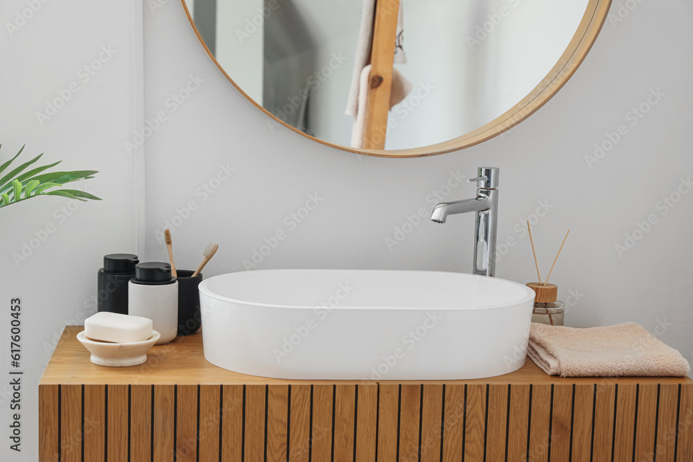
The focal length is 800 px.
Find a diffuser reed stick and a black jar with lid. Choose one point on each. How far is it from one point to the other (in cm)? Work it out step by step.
Diffuser reed stick: pixel (533, 251), depth ≈ 144.3 cm
Black jar with lid: pixel (115, 282), depth ≈ 127.8 cm
Offset in the image plane ≈ 70.5 cm
Depth offset = 144.3 − 127.8 = 16.5 cm
Straight-line distance = √(offset in the image plane² + depth offset²) = √(70.5² + 16.5²) = 72.4 cm
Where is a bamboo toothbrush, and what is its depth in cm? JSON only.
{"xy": [170, 251], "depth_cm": 133.5}
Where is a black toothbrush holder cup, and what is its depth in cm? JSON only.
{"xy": [188, 302], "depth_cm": 130.6}
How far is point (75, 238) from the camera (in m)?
1.356
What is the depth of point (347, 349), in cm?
111.0
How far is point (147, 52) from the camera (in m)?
1.363
